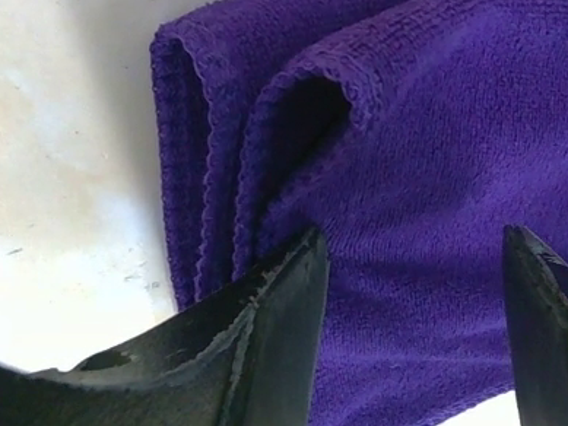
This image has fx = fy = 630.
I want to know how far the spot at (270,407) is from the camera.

9.7 cm

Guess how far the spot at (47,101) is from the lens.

12.0 cm

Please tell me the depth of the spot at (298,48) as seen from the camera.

11.8 cm

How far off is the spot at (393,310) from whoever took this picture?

15.4 cm

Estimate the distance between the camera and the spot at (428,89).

12.8 cm

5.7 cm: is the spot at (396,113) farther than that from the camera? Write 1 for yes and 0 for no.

1

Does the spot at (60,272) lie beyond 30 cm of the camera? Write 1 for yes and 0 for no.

0

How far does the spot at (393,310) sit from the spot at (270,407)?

6.3 cm

